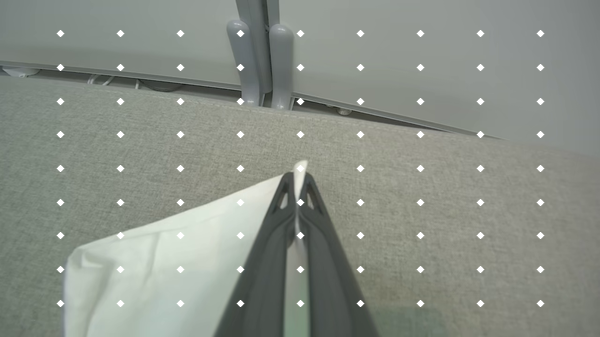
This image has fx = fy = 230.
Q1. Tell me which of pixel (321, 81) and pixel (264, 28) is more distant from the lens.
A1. pixel (321, 81)

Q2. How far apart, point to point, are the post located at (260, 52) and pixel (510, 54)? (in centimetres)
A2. 38.6 cm

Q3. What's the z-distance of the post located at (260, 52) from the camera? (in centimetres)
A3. 38.9 cm

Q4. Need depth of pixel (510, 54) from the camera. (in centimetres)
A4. 32.2 cm

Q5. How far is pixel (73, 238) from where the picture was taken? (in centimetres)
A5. 12.7 cm

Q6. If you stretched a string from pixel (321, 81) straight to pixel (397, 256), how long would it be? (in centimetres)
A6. 37.8 cm

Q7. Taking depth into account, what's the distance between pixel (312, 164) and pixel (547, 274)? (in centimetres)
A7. 16.9 cm

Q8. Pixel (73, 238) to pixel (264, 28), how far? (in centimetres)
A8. 35.6 cm

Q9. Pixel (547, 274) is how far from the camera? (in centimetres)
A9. 13.8 cm

